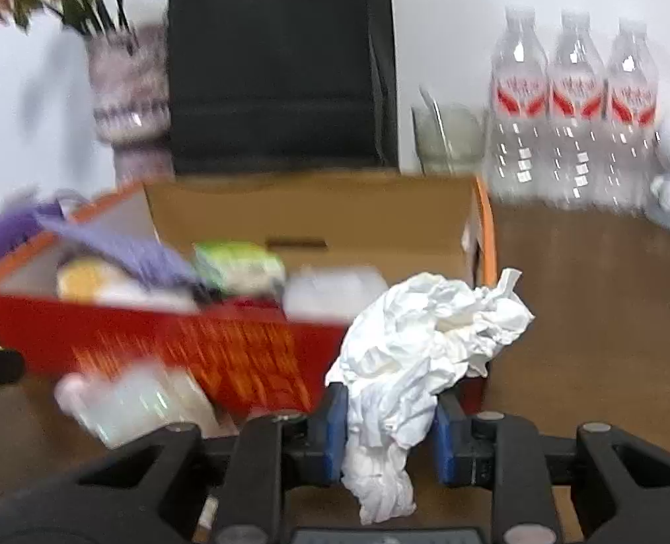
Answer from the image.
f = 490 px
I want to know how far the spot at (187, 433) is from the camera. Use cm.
9.1 centimeters
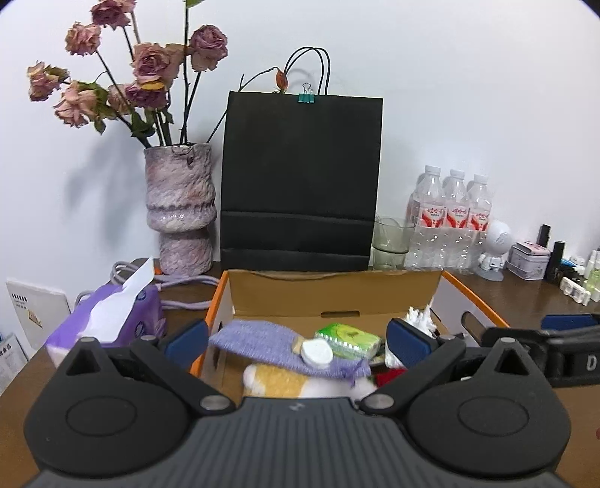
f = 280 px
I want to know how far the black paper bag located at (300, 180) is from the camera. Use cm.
44.1 centimeters
